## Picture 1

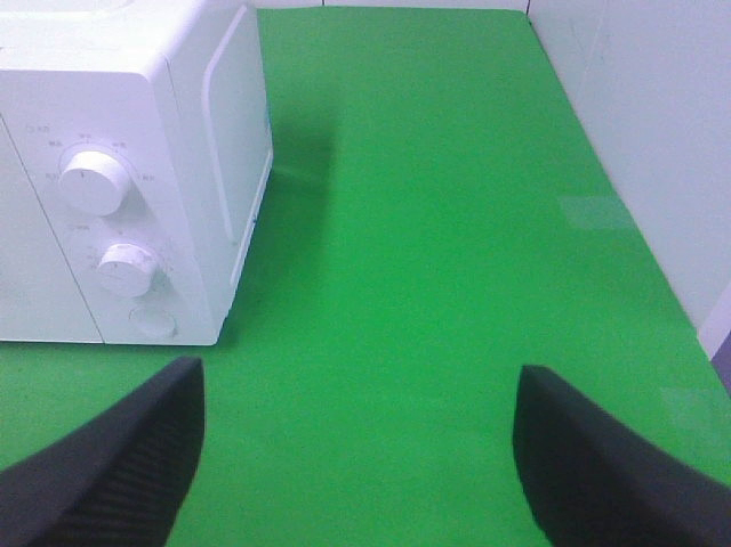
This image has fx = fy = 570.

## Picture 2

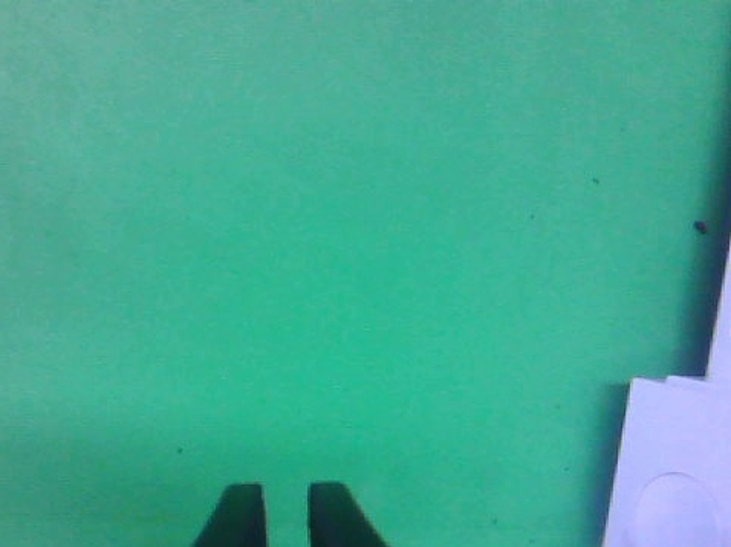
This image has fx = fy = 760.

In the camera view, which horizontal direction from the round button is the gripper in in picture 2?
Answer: left
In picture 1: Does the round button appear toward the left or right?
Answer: left
